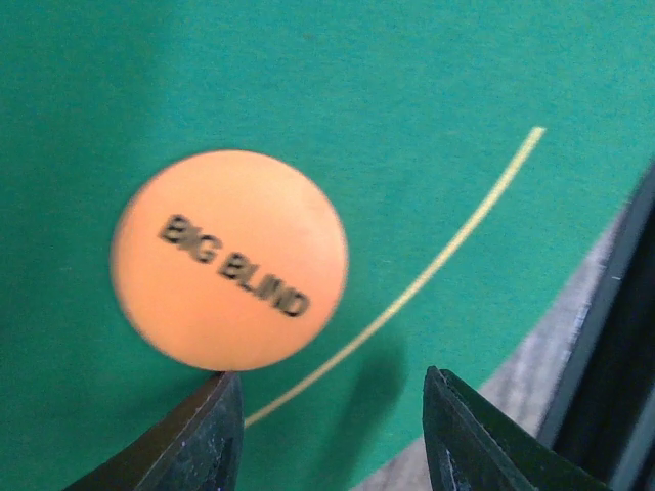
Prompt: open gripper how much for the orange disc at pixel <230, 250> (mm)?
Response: 49 millimetres

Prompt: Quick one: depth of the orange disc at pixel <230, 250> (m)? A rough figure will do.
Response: 0.09 metres

